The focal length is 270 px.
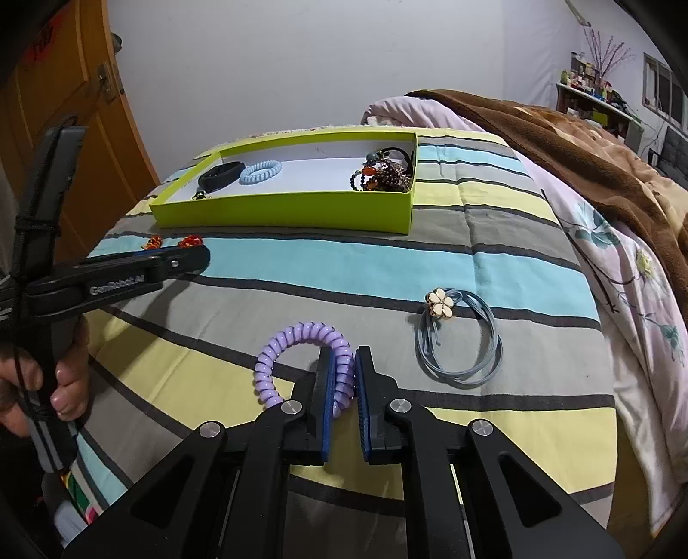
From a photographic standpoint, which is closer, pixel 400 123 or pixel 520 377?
pixel 520 377

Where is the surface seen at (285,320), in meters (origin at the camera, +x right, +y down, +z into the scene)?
(-0.032, 0.018, 0.148)

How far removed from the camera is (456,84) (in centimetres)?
107.3

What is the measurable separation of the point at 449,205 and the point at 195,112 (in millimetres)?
1319

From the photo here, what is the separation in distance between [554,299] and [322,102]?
1332 millimetres

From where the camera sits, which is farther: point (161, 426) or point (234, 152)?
point (234, 152)

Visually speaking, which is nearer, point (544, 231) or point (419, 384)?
point (419, 384)

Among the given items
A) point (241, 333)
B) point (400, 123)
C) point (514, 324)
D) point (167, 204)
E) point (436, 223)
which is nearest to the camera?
point (514, 324)

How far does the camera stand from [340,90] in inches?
40.73

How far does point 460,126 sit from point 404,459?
0.563 m

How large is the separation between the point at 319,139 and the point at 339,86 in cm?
108.7

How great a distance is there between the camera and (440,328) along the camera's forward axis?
13.0 centimetres

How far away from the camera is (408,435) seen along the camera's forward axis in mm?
64

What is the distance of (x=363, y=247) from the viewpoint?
0.585ft

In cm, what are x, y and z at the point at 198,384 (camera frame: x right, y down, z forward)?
(-8.0, 5.3, 12.5)

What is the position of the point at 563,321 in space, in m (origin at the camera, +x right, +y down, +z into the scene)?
(0.132, 0.020, 0.115)

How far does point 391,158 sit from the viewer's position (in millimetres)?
272

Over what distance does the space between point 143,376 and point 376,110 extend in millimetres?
750

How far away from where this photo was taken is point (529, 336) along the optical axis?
0.377ft

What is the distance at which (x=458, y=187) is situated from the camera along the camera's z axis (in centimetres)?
21.7

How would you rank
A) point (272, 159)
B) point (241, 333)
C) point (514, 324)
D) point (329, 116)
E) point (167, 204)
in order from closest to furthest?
point (514, 324) < point (241, 333) < point (167, 204) < point (272, 159) < point (329, 116)

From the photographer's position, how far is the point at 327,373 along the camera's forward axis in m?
0.095

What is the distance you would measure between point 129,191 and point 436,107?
115.7cm
